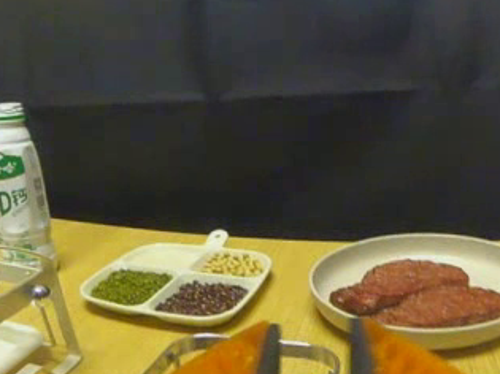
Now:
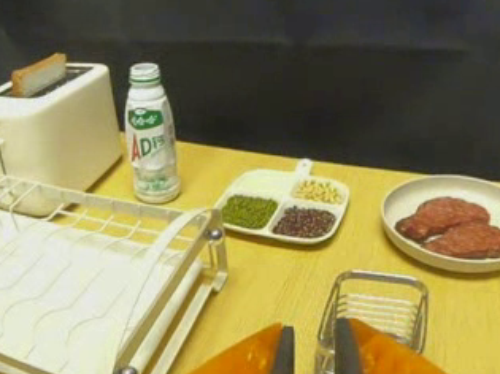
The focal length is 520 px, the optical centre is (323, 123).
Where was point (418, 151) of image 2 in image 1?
[374, 216]
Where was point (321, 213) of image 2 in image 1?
[229, 288]
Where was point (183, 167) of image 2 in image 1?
[64, 239]
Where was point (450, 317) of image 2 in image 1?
out of view
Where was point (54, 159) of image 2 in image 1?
out of view
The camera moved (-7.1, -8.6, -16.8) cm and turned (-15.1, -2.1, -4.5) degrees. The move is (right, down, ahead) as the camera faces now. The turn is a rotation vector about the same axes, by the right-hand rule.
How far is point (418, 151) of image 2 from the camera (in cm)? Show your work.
Same point in image 1: (374, 216)
Lens distortion: too large to triangulate
Depth by eye ~ 86.7 cm
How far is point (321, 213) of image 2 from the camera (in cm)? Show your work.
Same point in image 1: (229, 288)
Lens distortion: too large to triangulate
Depth by eye ~ 63.6 cm
